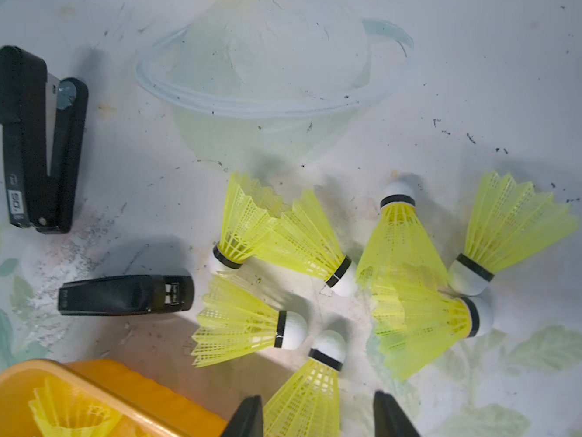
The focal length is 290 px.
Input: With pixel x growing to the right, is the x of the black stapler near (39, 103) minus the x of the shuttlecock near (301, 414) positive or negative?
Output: Negative.
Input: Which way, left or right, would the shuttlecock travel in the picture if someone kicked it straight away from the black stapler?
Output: Right.
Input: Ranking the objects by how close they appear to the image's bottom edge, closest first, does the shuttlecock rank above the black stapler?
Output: Yes.
